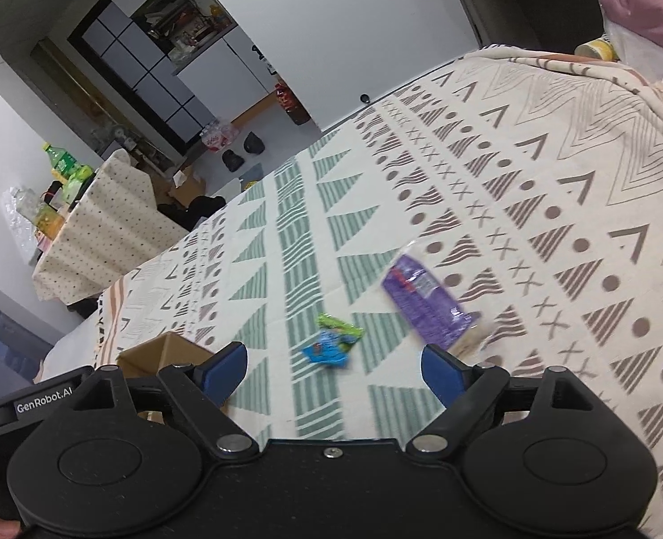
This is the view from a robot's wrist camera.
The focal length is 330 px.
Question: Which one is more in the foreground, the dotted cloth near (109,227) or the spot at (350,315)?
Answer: The dotted cloth near (109,227) and the spot at (350,315) differ in depth, and the closer of them is the spot at (350,315).

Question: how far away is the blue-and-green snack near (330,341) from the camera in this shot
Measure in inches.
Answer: The depth of the blue-and-green snack near (330,341) is 11.9 in.

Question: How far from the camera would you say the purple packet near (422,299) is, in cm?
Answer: The range from the camera to the purple packet near (422,299) is 27.3 cm.

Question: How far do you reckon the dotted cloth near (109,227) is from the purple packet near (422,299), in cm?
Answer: The 3D distance between the dotted cloth near (109,227) and the purple packet near (422,299) comes to 95.3 cm.

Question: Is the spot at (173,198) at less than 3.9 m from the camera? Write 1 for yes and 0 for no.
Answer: 1

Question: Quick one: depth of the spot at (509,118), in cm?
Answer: Relative to the camera, the spot at (509,118) sits at a depth of 35.0 cm.

